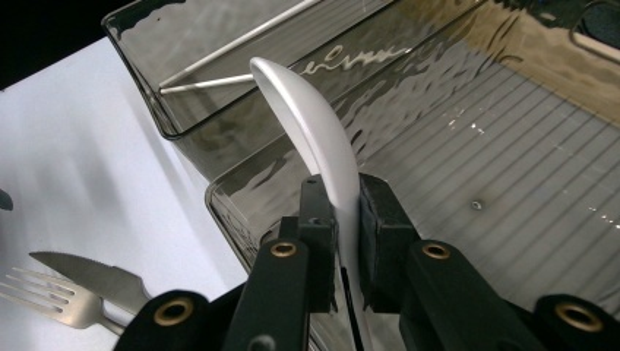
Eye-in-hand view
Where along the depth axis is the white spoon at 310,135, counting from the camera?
9.2 cm
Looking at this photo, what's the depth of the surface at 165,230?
23.4 cm
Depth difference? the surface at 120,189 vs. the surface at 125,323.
5.7 cm
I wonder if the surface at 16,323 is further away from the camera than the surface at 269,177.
Yes
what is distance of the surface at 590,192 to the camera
19.5 cm
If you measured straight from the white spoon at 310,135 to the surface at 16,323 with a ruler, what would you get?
26.4 cm
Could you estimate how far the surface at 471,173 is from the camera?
21.5 cm
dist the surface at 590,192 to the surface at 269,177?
19.6 cm
